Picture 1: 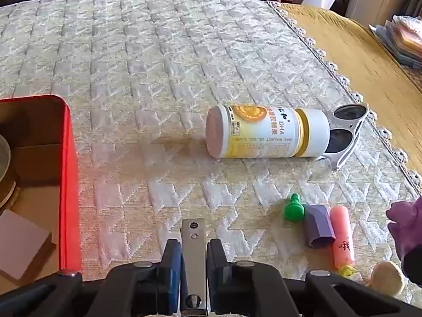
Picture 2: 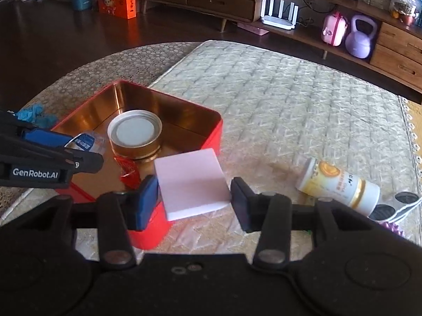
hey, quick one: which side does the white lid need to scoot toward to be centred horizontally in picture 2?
right
